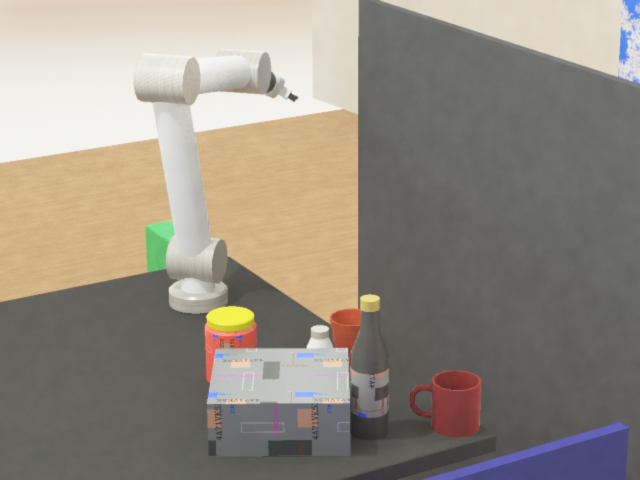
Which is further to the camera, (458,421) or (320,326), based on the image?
(320,326)

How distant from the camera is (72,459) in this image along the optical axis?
246.6cm

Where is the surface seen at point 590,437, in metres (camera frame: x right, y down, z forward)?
(0.378, 0.276, 2.220)

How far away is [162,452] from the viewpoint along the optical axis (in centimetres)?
248.6

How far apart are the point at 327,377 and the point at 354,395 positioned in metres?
0.054

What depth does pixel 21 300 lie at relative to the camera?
3.088 m

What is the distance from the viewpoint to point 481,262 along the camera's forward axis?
3.067 meters

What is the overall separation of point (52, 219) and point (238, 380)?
393.0cm

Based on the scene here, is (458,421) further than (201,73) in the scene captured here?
No

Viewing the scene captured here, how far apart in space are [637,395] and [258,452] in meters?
0.688

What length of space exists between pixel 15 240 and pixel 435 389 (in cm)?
382.6

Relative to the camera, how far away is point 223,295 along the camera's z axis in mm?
3030

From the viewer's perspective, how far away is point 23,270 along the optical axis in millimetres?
5790

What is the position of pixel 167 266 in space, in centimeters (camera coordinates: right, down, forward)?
(-28.9, 5.0, 300.8)

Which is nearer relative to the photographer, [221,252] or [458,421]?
[458,421]

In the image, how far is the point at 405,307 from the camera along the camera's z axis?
3.351 metres

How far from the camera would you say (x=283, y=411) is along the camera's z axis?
8.017 ft
